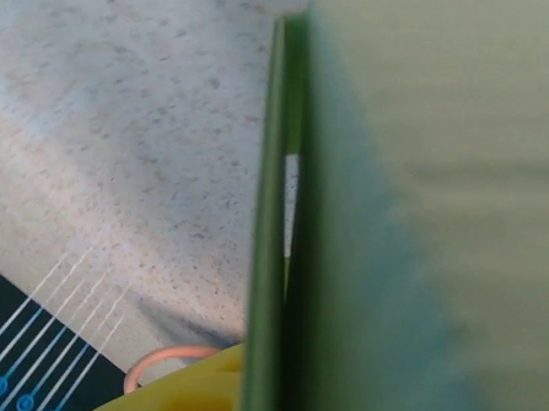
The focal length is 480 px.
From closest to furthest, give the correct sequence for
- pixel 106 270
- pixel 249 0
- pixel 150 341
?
pixel 249 0, pixel 106 270, pixel 150 341

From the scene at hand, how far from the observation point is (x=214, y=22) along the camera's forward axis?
0.500 ft

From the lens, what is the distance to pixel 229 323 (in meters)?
0.338

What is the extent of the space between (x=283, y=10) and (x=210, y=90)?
4.8cm

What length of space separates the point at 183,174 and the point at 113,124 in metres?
0.039

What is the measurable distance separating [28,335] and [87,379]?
93 millimetres

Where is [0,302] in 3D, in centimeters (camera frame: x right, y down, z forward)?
(-28.8, 10.2, 50.5)

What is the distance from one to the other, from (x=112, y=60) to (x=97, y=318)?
350 millimetres

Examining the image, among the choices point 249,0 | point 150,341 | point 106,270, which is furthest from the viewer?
point 150,341

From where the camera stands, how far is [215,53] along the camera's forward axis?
0.161 meters

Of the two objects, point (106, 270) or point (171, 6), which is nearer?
point (171, 6)

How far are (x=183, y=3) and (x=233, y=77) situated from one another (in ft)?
0.096

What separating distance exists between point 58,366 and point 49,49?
1.494 feet

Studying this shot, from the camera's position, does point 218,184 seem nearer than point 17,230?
Yes

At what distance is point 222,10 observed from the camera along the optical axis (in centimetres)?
14.7

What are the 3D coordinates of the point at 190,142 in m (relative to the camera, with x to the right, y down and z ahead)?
(-0.036, -0.027, 0.204)

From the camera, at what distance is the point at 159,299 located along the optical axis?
363 millimetres

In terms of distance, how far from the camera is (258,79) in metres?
0.162

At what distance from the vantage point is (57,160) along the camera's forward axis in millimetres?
266

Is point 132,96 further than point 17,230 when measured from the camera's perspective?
No

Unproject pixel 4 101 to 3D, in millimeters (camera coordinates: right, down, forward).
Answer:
(-138, -53, 243)

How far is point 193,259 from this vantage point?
0.287 m

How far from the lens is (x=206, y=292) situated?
314mm
